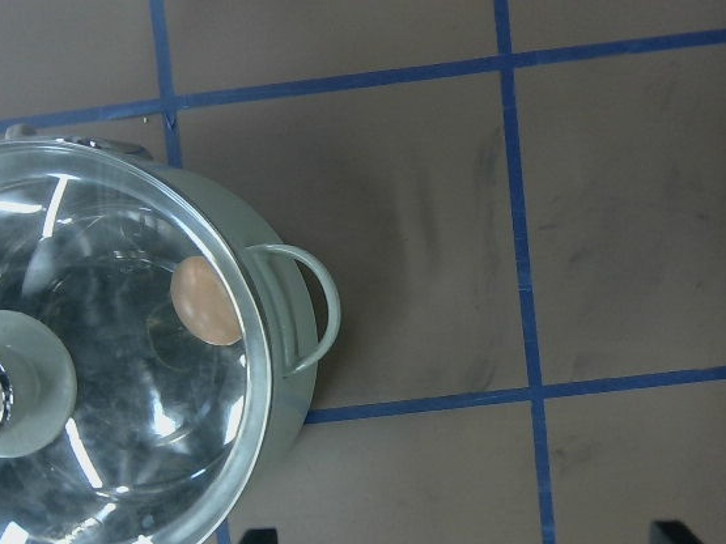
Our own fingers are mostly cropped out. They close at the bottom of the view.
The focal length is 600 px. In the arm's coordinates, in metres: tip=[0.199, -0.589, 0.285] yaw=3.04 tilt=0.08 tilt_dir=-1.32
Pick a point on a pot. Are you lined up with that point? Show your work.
Pot: at (158, 347)
Spot straight below the gripper: (443, 387)
Gap right in the image ≈ -0.190 m
Gap up in the image ≈ 0.035 m
Image right, in the arm's axes = (cos(yaw), sin(yaw)) = (cos(3.04), sin(3.04)) = (-0.995, 0.101)
Image up, in the arm's axes = (-sin(yaw), cos(yaw)) = (-0.101, -0.995)
Move = gap right · image right + gap up · image up = -0.190 · (-0.995, 0.101) + 0.035 · (-0.101, -0.995) = (0.186, -0.054) m
Goal = tip + move = (0.199, -0.589) + (0.186, -0.054) = (0.385, -0.643) m
Length of the move = √(0.186² + (-0.054)²) = 0.194 m
Lined up (within 0.02 m)? 0.194 ≥ 0.02, so no
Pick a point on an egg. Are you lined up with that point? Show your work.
Egg: at (203, 304)
Spot straight below the gripper: (443, 387)
Gap right in the image ≈ -0.144 m
Gap up in the image ≈ 0.064 m
Image right, in the arm's axes = (cos(yaw), sin(yaw)) = (cos(3.04), sin(3.04)) = (-0.995, 0.101)
Image up, in the arm's axes = (-sin(yaw), cos(yaw)) = (-0.101, -0.995)
Move = gap right · image right + gap up · image up = -0.144 · (-0.995, 0.101) + 0.064 · (-0.101, -0.995) = (0.137, -0.078) m
Goal = tip + move = (0.199, -0.589) + (0.137, -0.078) = (0.336, -0.667) m
Length of the move = √(0.137² + (-0.078)²) = 0.158 m
Lined up (within 0.02 m)? 0.158 ≥ 0.02, so no
